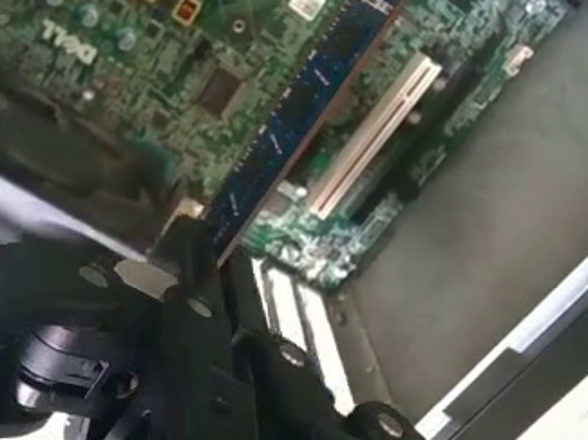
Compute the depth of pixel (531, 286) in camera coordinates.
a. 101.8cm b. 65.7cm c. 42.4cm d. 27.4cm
d
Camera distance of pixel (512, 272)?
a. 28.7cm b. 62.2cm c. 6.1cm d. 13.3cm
a
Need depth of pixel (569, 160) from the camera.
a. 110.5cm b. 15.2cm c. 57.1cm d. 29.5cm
d
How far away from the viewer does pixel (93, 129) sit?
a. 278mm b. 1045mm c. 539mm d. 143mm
a
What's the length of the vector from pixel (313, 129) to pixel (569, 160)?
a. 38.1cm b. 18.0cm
b
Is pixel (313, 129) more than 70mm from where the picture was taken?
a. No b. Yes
b
